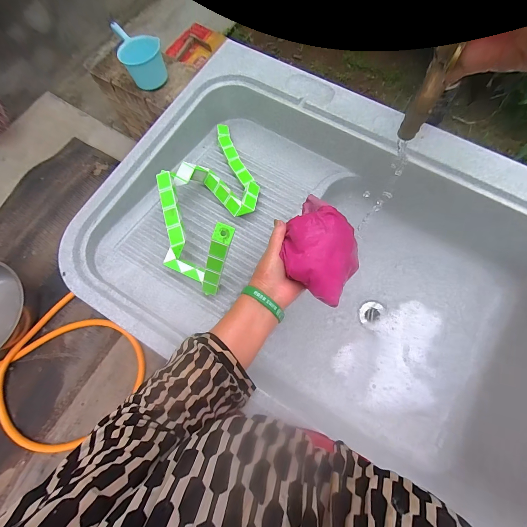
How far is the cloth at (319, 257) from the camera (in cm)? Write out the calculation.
Opposite edges: (334, 207), (291, 280)
True size ≈ 11.0 cm
Apparent size = √((334 - 291)² + (280 - 207)²) = 85 px
Focal length ≈ 280 px
Distance from the camera = focal length × true size / apparent size = 280 × 11.0 / 85 = 36.2 cm
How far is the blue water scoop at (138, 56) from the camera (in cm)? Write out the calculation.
Opposite edges: (112, 21), (160, 87)
True size ≈ 31.3 cm
Apparent size = √((160 - 112)² + (87 - 21)²) = 82 px
Distance from the camera = focal length × true size / apparent size = 280 × 31.3 / 82 = 106.9 cm
